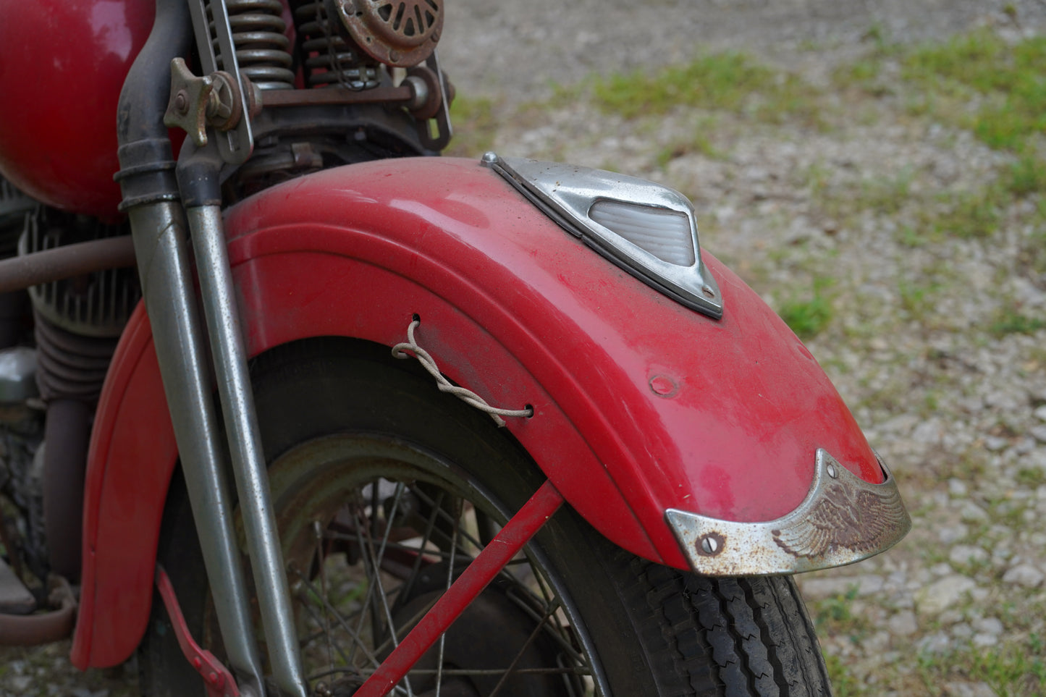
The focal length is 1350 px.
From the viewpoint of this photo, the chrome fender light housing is 115.3 cm away.
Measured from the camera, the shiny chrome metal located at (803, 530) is 101.3 cm away.
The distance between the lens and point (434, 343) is 112.7 cm.
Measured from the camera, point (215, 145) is 124.5 cm away.
